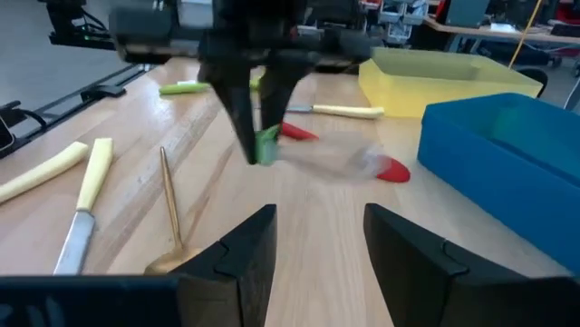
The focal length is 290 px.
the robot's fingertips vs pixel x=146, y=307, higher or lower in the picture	higher
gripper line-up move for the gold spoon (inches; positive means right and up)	-4.1, -3.6
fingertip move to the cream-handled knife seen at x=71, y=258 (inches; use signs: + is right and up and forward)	-7.0, -3.5, +3.3
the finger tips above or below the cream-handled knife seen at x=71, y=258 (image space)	above
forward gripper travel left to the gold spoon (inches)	3.6
